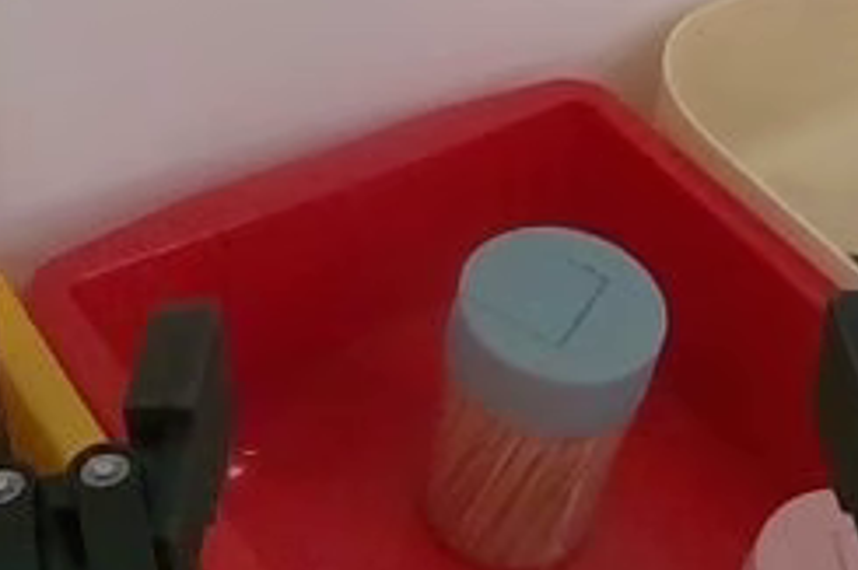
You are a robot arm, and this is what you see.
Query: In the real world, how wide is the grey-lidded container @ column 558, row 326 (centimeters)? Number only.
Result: 4.4
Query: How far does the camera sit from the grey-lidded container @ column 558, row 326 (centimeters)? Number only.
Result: 32.2
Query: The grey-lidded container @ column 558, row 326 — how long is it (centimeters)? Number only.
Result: 9.1
